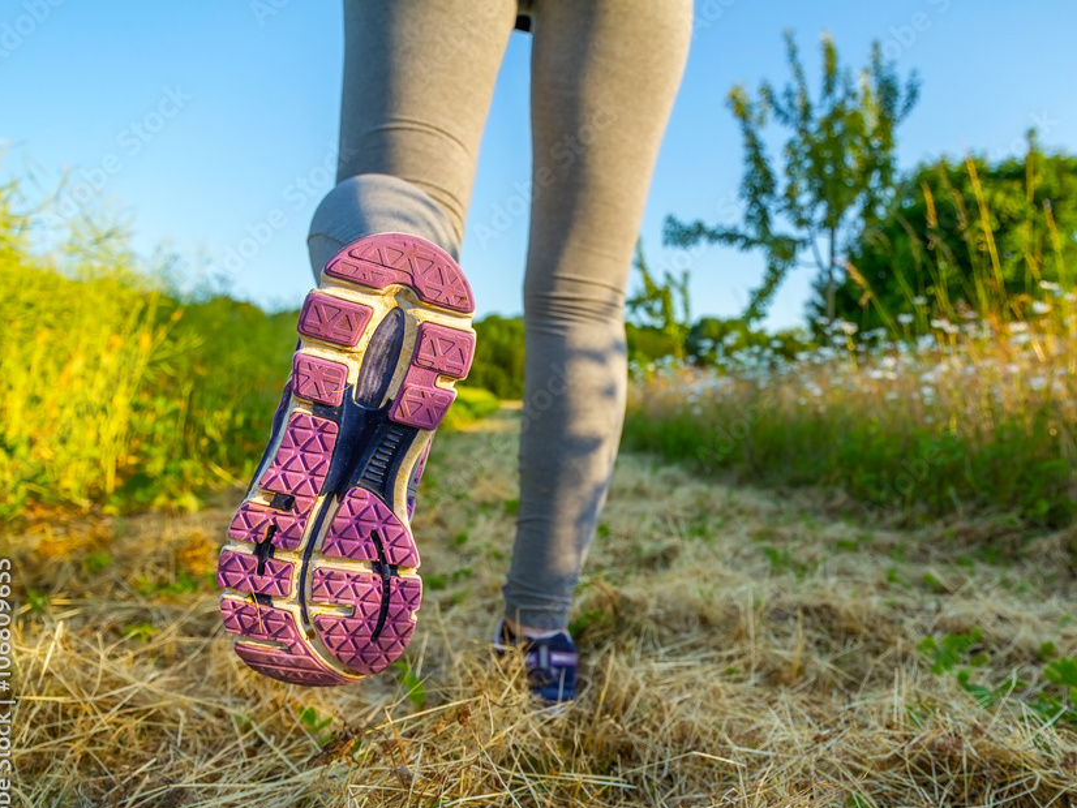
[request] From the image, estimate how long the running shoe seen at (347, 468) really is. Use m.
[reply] 0.293 meters.
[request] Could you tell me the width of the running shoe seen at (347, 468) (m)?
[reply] 0.099 meters.
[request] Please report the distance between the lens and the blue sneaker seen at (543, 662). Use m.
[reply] 0.793 meters.
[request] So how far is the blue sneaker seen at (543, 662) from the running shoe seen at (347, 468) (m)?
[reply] 0.326 meters.
